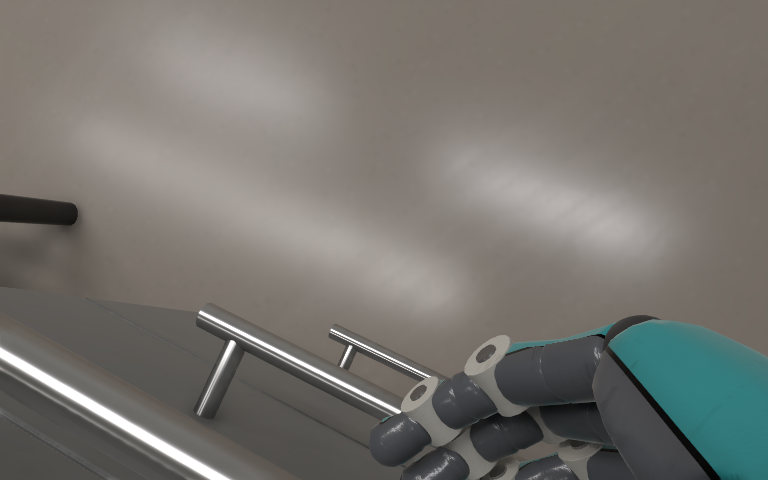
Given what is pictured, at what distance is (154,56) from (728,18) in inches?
24.83

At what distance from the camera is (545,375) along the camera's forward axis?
96 millimetres

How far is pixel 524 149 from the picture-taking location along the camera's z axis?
632mm

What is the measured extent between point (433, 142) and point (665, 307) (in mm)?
279

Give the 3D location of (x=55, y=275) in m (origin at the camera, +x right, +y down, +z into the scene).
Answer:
(-0.379, 0.041, 0.710)

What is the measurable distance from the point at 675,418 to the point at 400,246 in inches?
22.68

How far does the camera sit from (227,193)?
687 millimetres

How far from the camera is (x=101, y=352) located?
287 millimetres

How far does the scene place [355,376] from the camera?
252 millimetres

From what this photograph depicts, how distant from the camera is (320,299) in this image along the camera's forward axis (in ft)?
2.116

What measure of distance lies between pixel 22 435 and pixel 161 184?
564 millimetres

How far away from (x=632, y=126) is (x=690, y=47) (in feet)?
0.326

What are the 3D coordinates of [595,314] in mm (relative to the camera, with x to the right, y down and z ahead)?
(203, 71, 590)

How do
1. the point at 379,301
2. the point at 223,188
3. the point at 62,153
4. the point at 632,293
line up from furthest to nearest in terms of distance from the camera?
the point at 62,153 > the point at 223,188 > the point at 379,301 > the point at 632,293

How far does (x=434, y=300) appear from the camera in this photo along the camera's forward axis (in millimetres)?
622

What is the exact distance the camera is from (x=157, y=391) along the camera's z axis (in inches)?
10.54

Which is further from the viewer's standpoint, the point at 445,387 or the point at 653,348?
the point at 445,387

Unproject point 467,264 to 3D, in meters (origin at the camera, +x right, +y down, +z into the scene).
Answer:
(0.084, 0.025, 0.622)

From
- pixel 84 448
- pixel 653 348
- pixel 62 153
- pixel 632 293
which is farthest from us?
pixel 62 153

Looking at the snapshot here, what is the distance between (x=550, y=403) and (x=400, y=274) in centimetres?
53.4

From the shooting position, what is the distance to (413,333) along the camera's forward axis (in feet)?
2.035

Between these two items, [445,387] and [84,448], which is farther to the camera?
[84,448]

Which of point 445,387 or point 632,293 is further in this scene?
point 632,293
